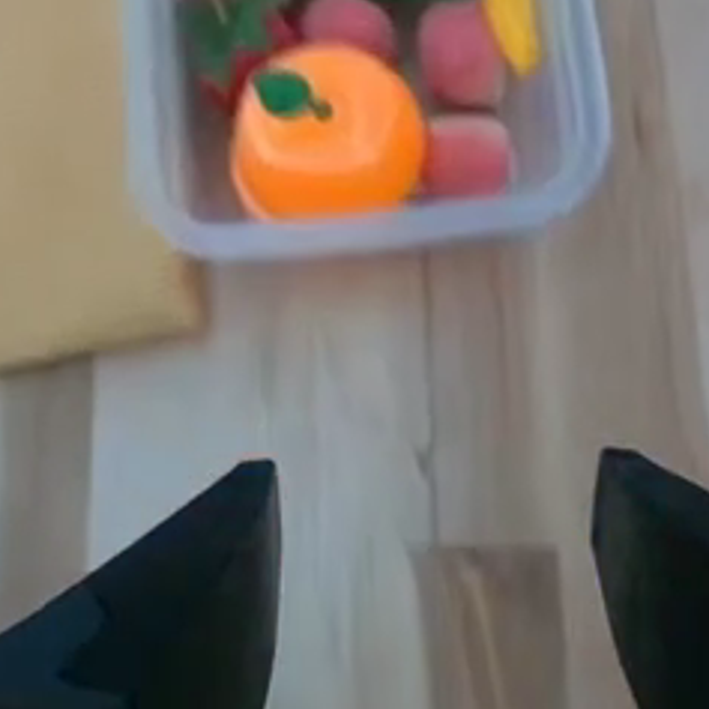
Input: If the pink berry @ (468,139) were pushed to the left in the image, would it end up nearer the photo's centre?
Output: yes
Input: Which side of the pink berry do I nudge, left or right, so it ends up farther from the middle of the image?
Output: left
